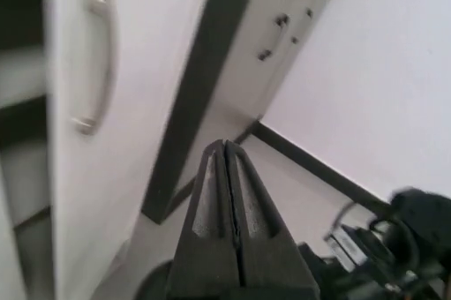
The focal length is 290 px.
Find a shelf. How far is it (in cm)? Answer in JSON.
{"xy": [12, 78], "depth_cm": 22.4}
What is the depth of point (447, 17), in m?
0.87
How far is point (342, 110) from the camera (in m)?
1.14
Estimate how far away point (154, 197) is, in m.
0.90
